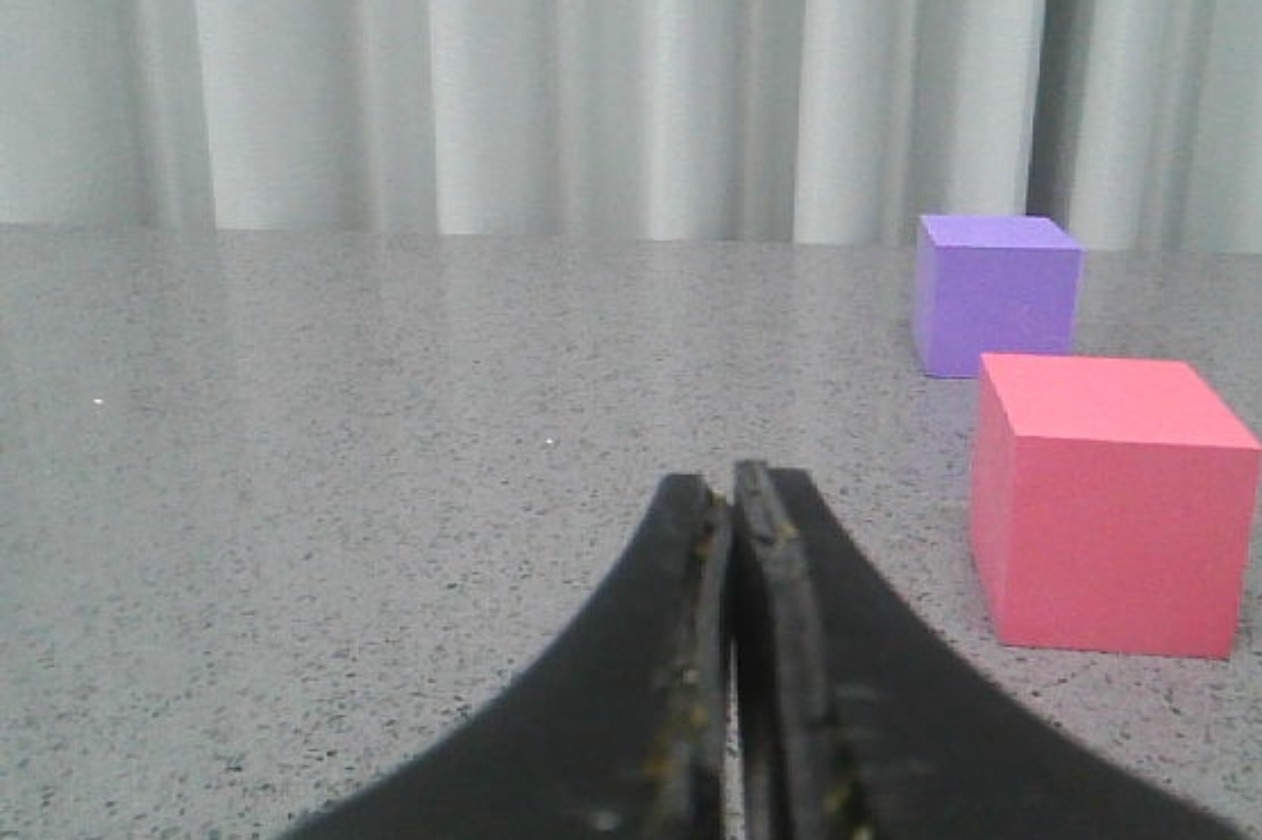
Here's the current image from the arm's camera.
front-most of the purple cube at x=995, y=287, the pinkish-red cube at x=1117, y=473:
pinkish-red cube
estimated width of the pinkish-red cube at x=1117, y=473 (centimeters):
7.6
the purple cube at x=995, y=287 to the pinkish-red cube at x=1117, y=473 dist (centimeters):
20.0
